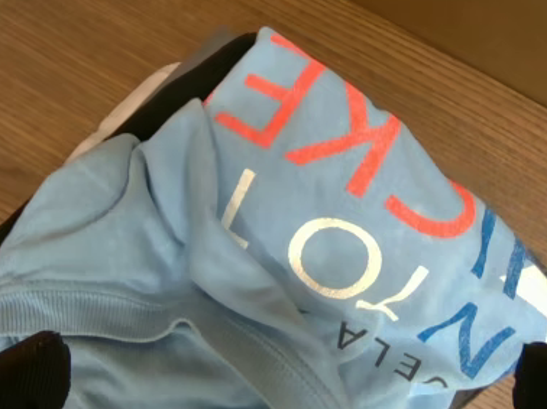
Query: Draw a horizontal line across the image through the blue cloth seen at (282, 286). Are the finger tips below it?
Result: yes
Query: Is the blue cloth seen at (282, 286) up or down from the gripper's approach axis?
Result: down
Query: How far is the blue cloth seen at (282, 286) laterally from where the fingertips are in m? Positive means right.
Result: -0.004
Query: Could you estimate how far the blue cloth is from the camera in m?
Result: 0.198
